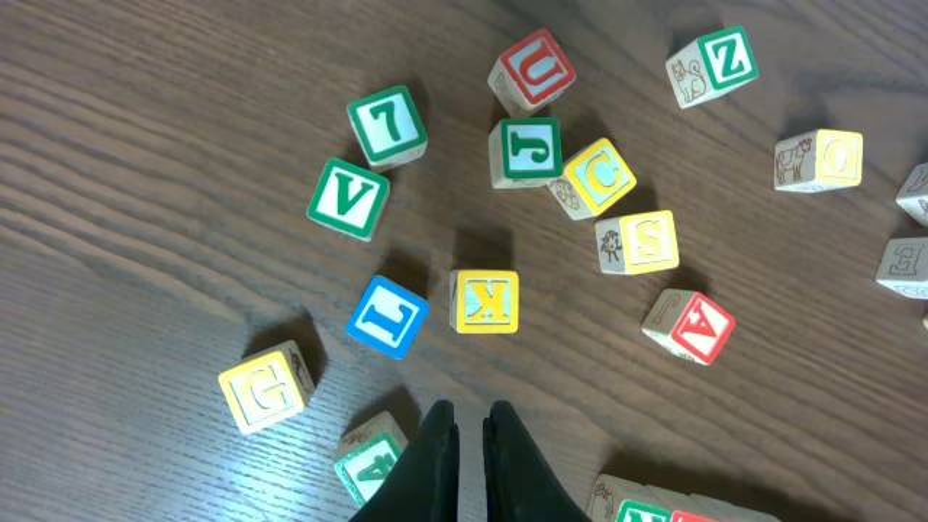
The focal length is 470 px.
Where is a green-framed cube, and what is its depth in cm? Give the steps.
Location: (353, 189)
Edge pixels: (318, 186), (381, 212)
Size in pixels = sqrt((381 - 318)^2 + (212 - 186)^2) = 68 px
True size: about 3.1 cm
Depth = focal length * true size / size in pixels = 470 * 3.1 / 68 = 21.4 cm
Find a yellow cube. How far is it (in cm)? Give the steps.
Location: (485, 289)
Edge pixels: (451, 301), (518, 301)
Size in pixels = 518 - 451 = 67 px
True size: about 3.2 cm
Depth = focal length * true size / size in pixels = 470 * 3.2 / 67 = 22.4 cm
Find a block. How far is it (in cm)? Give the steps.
Location: (266, 386)
Edge pixels: (253, 354), (282, 419)
Size in pixels = sqrt((282 - 253)^2 + (419 - 354)^2) = 71 px
True size: about 3.2 cm
Depth = focal length * true size / size in pixels = 470 * 3.2 / 71 = 21.2 cm
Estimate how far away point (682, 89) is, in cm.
26.9
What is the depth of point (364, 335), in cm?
21.8
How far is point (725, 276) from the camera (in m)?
0.281
